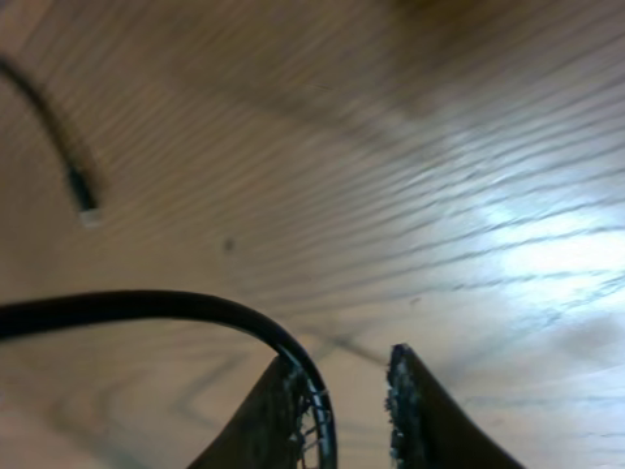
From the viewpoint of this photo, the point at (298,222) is 175 mm away.
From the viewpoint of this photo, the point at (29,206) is 249 mm away.
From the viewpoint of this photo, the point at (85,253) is 250 mm away.
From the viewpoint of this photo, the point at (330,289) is 188 mm away.
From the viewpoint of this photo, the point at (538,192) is 130 mm away.
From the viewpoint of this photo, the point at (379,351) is 195 mm away.
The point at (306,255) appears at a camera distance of 183 mm.
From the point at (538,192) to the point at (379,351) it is 102 mm.
